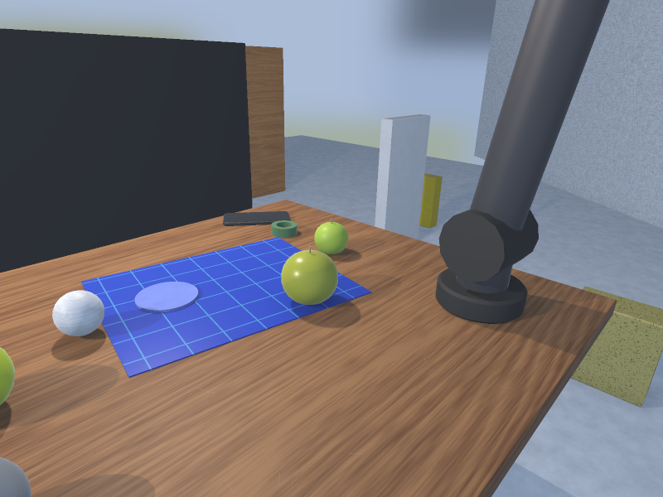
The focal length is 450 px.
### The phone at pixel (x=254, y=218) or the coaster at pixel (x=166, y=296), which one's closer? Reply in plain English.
the coaster

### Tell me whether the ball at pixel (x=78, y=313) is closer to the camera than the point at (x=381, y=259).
yes

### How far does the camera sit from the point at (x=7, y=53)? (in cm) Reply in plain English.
I'd say 78.2 centimeters.

